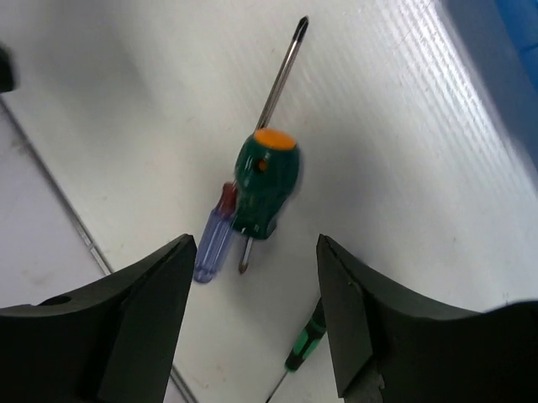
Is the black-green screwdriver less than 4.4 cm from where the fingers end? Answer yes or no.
No.
